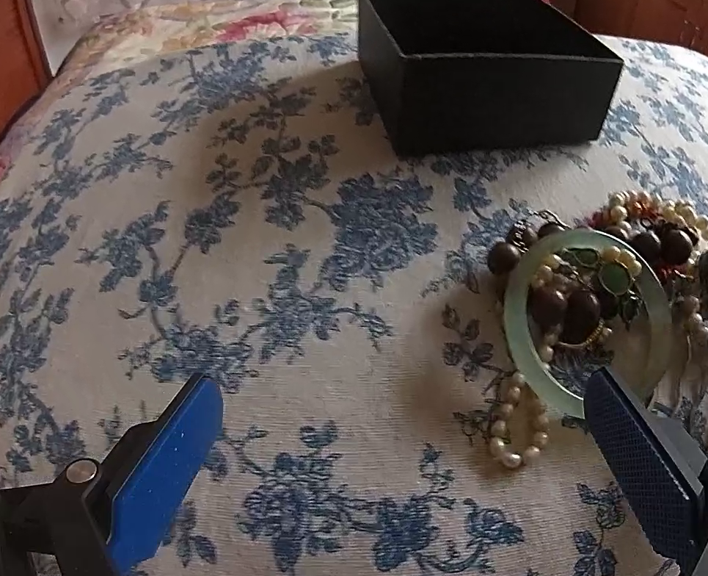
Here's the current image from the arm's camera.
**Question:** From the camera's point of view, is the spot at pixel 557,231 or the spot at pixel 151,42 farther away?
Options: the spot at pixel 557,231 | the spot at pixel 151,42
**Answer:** the spot at pixel 151,42

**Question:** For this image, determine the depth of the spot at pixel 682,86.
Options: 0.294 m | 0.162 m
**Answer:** 0.294 m

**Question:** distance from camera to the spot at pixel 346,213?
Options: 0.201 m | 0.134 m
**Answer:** 0.201 m

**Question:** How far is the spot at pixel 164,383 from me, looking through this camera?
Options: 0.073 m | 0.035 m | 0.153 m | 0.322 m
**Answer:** 0.153 m

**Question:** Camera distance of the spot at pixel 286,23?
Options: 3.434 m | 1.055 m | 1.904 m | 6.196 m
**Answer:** 1.055 m

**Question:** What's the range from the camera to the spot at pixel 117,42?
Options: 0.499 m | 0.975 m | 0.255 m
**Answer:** 0.975 m

